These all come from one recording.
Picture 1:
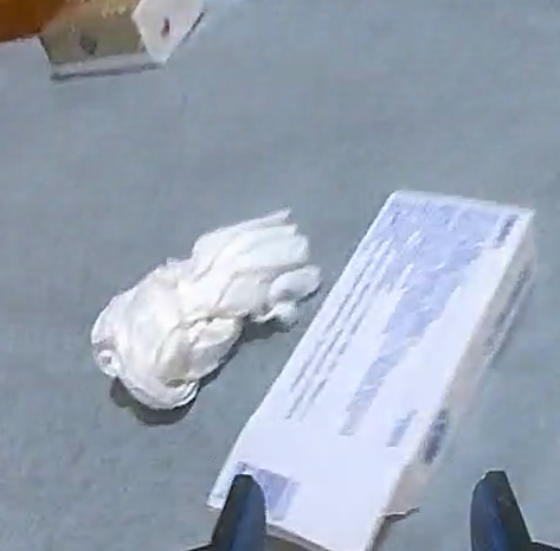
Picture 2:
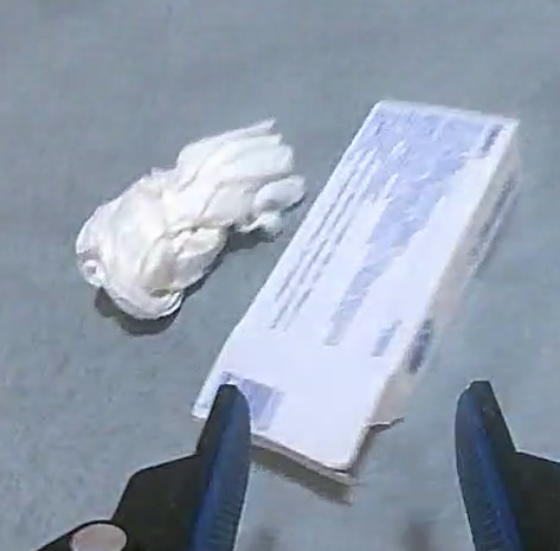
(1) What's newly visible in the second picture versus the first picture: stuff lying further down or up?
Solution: down
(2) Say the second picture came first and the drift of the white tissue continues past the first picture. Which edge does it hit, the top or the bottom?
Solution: the bottom
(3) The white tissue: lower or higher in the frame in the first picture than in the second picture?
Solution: lower
